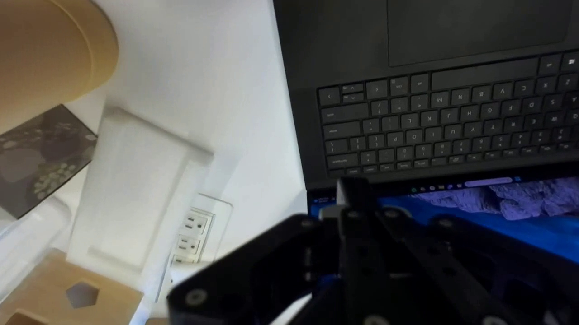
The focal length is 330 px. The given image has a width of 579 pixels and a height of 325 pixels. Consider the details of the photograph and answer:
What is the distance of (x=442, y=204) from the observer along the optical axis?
0.362 m

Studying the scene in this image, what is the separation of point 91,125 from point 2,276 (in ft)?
0.664

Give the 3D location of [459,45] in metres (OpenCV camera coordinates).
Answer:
(0.150, -0.107, 0.298)

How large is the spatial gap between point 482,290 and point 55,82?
28.9cm

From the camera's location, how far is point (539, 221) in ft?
1.134

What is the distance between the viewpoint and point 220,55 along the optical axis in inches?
12.28

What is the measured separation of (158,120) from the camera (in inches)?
13.67

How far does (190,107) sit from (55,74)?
0.118 meters

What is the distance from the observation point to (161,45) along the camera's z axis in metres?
0.311

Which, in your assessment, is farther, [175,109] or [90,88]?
[175,109]

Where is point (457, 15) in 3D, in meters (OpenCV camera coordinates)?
(0.142, -0.129, 0.287)

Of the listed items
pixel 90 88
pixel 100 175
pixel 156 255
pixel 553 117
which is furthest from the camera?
pixel 156 255

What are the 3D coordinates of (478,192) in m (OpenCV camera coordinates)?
(0.206, 0.032, 0.367)

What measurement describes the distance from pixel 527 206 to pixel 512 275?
31.2 cm

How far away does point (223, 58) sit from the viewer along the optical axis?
0.313 metres

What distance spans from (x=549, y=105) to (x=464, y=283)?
32.8 cm

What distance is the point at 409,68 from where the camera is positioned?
30.9cm

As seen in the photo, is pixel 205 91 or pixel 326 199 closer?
pixel 205 91

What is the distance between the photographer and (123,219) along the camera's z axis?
398 millimetres

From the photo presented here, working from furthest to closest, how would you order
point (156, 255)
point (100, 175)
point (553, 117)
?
point (156, 255) → point (100, 175) → point (553, 117)

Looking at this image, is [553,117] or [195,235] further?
[195,235]

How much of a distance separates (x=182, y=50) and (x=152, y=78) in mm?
44

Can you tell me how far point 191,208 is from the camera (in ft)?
1.305
